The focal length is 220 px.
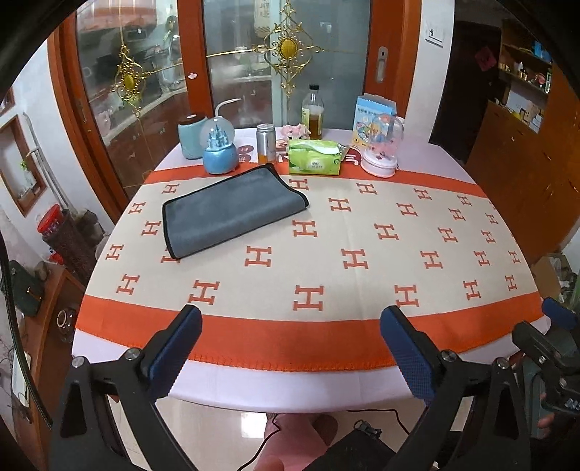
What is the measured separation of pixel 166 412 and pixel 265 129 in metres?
1.24

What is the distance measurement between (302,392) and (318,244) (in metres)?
0.26

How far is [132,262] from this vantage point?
15.11 inches

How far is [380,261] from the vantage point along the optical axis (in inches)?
15.34

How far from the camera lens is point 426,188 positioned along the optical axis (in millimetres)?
547

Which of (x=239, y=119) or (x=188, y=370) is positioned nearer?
(x=188, y=370)

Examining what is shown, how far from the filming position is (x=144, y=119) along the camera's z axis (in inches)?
29.96

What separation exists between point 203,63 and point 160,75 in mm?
225

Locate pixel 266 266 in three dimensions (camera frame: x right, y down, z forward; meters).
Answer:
(-0.039, 0.037, 0.384)

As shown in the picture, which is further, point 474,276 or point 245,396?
point 474,276

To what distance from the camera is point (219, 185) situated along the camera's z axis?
51.9 centimetres

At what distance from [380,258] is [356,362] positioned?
0.20 metres

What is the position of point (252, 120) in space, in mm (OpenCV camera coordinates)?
(-152, -520, 816)

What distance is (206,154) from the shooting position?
1.725ft

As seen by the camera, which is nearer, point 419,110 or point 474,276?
point 474,276

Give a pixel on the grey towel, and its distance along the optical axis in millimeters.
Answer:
(232, 208), 457 millimeters

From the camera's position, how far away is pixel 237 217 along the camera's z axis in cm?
43.1

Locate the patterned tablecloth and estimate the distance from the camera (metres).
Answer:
(326, 235), 0.430 metres

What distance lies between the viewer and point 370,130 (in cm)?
60.2
